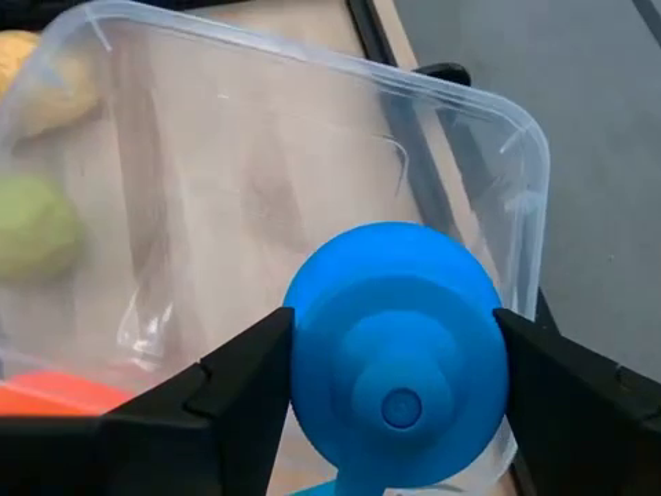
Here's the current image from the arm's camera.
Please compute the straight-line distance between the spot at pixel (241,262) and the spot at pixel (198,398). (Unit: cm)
28.7 cm
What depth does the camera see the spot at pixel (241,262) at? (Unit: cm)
34.6 cm
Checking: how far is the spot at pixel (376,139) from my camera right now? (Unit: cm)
38.6 cm
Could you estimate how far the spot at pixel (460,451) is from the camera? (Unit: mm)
88 mm
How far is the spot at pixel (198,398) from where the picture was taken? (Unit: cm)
6.3 cm
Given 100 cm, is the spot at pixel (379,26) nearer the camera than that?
Yes
